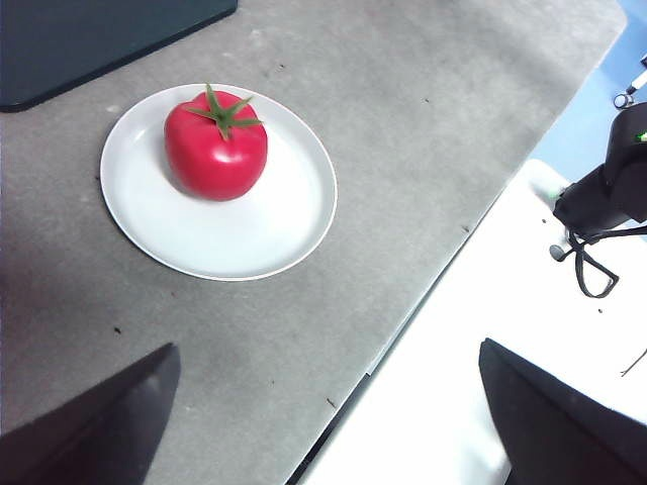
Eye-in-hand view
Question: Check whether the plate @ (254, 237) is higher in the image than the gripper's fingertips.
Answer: yes

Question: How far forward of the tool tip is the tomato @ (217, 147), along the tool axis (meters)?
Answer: 0.227

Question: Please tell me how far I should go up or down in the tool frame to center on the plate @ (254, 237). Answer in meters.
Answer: 0.057 down

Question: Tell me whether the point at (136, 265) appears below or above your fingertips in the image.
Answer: above

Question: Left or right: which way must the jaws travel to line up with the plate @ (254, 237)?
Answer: left

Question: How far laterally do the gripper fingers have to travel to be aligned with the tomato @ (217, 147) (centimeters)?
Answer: 8.2 left

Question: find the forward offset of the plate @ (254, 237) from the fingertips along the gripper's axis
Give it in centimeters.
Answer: 24.9

